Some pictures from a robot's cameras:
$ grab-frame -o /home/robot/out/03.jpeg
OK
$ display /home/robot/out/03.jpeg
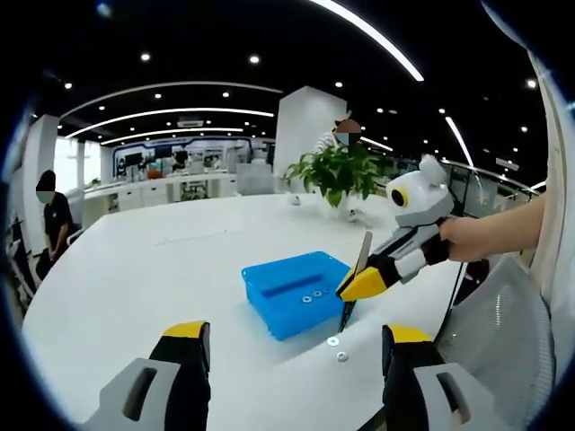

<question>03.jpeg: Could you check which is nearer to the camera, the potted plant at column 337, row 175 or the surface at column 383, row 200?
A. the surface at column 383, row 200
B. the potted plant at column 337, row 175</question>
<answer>B. the potted plant at column 337, row 175</answer>
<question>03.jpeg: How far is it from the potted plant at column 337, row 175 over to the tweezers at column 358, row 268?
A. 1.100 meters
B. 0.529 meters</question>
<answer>B. 0.529 meters</answer>
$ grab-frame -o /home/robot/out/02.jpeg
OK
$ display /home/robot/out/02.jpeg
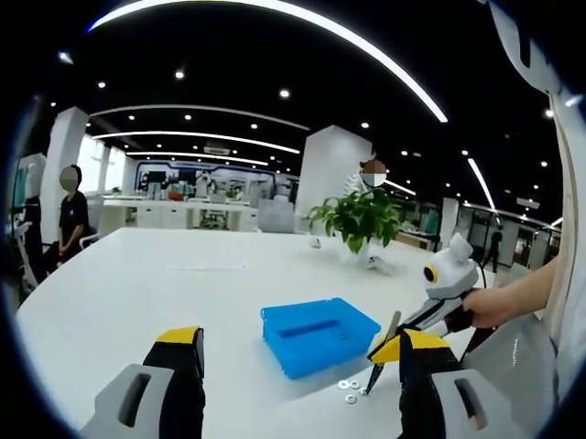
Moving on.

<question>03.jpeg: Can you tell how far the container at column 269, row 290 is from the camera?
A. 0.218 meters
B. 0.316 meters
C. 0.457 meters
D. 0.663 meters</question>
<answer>B. 0.316 meters</answer>
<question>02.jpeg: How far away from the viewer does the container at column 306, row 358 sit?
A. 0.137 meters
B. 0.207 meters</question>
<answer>B. 0.207 meters</answer>
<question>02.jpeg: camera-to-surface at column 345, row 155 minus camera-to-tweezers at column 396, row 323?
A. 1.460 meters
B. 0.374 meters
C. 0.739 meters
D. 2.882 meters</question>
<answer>D. 2.882 meters</answer>
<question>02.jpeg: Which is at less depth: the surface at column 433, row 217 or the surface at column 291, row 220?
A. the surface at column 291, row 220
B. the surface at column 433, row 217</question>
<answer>B. the surface at column 433, row 217</answer>
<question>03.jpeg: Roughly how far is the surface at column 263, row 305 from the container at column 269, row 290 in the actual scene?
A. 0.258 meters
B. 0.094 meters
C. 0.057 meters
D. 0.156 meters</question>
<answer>B. 0.094 meters</answer>
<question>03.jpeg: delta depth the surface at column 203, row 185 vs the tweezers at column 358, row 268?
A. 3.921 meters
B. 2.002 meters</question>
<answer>A. 3.921 meters</answer>
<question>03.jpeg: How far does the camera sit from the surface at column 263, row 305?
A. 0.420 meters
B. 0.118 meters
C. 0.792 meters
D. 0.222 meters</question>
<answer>D. 0.222 meters</answer>
